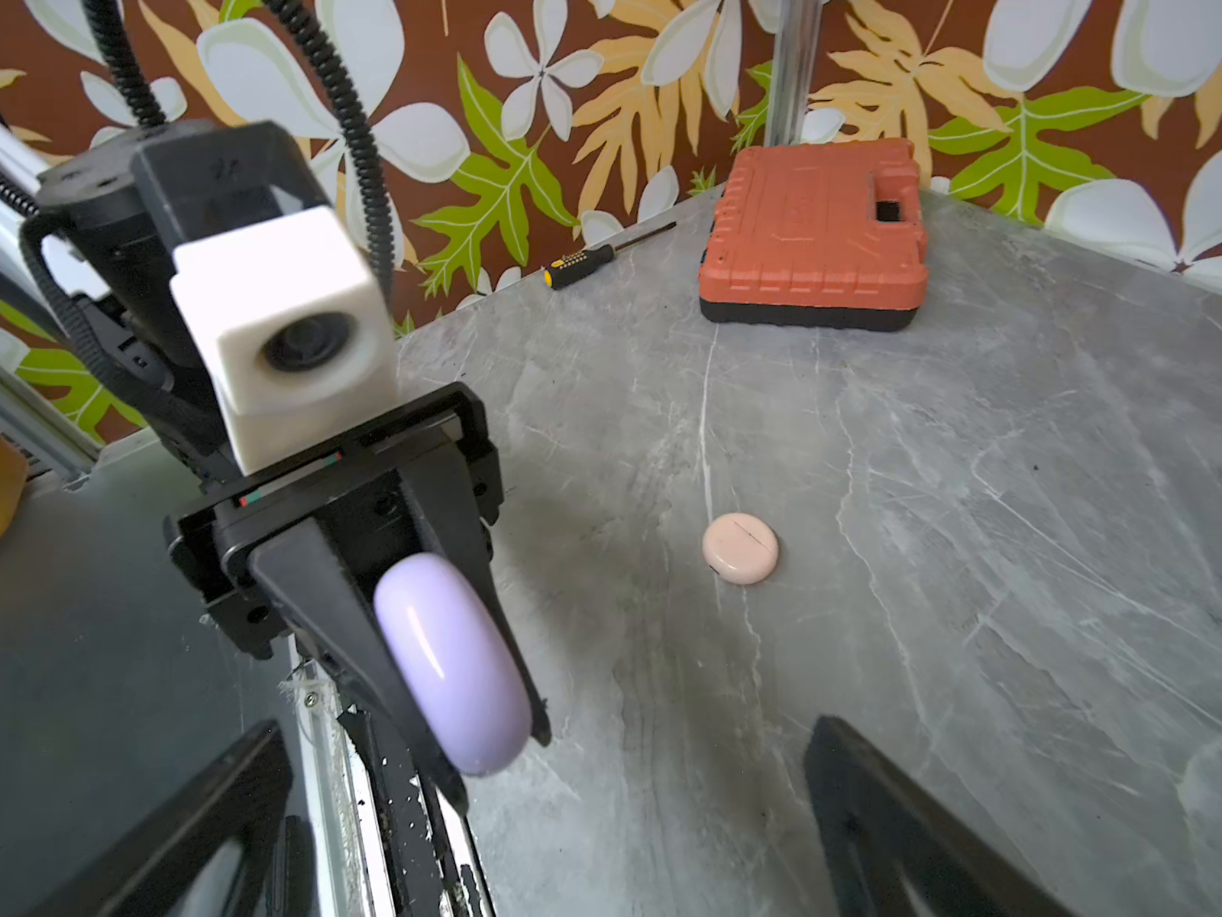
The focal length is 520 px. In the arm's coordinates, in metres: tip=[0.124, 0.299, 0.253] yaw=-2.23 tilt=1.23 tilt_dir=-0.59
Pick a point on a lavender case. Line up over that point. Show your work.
Lavender case: at (450, 659)
Spot straight below the gripper: (636, 900)
Offset right in the image ≈ -0.020 m
Offset up in the image ≈ 0.017 m
Image right, in the arm's axes = (cos(yaw), sin(yaw)) = (cos(-2.23), sin(-2.23)) = (-0.612, -0.790)
Image up, in the arm's axes = (-sin(yaw), cos(yaw)) = (0.790, -0.612)
Move = offset right × image right + offset up × image up = -0.020 × (-0.612, -0.790) + 0.017 × (0.790, -0.612) = (0.026, 0.005) m
New position = tip + move = (0.124, 0.299) + (0.026, 0.005) = (0.150, 0.304) m
Distance to move = √(0.026² + 0.005²) = 0.026 m
Lined up already (within 0.02 m)? 0.026 ≥ 0.02, so no
